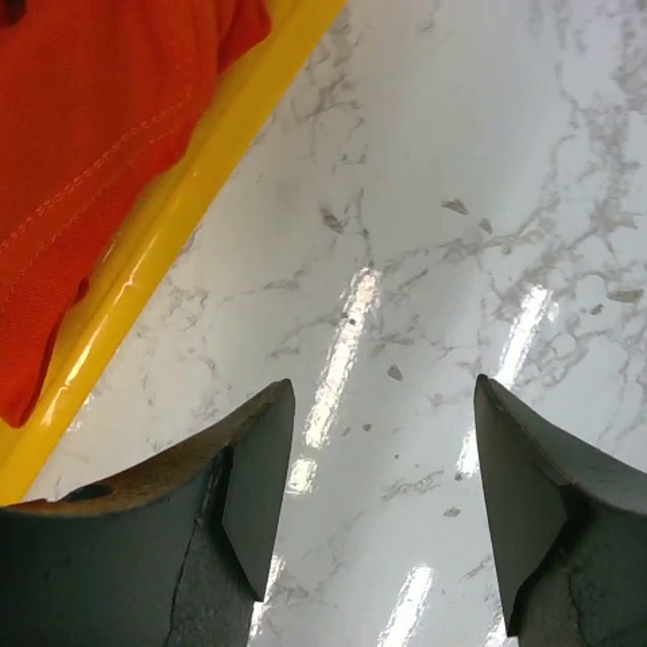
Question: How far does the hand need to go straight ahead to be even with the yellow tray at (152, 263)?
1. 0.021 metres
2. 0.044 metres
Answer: 2.

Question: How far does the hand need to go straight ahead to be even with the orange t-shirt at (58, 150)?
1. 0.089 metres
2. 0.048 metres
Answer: 2.

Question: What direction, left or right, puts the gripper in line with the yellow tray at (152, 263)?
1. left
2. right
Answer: 1.

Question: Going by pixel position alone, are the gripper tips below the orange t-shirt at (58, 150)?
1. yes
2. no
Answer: 1.

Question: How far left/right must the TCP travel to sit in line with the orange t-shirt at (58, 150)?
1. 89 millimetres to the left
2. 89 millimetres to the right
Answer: 1.

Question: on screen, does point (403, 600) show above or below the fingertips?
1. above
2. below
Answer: 2.

